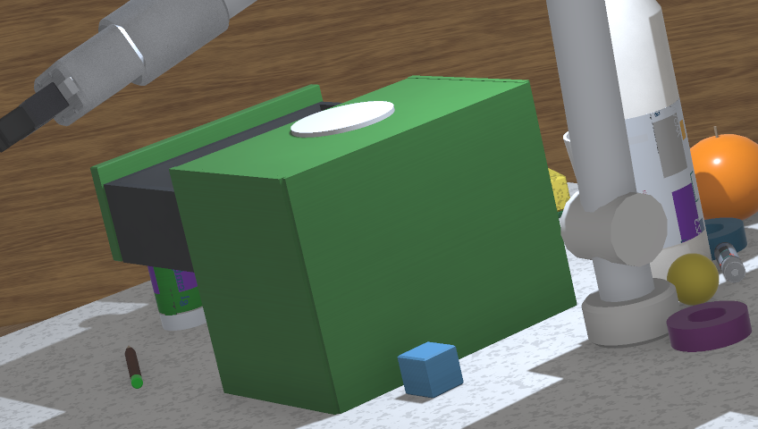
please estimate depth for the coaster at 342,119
241 centimeters
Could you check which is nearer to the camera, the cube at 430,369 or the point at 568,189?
The cube at 430,369
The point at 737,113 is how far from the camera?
578 centimeters
